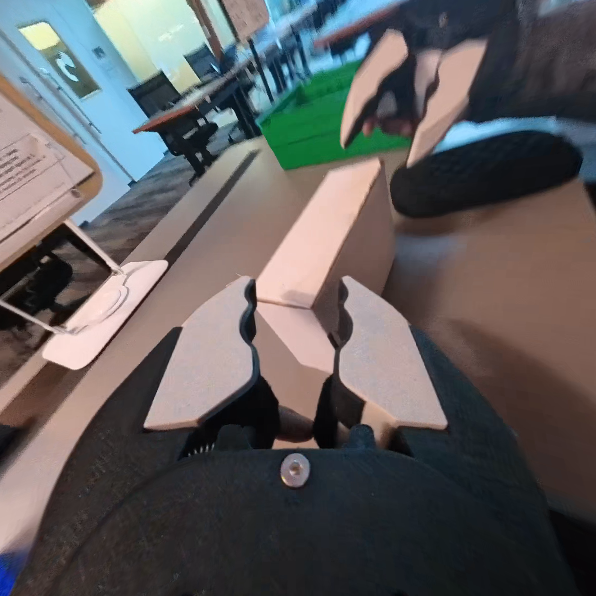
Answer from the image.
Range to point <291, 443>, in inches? 8.0 inches
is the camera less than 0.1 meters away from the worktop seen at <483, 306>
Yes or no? no
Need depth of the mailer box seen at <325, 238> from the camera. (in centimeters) 17.7 centimeters
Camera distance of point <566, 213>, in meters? 0.239 meters
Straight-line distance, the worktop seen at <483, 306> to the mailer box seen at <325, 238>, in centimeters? 15.3 centimeters
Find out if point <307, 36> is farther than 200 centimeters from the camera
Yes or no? yes
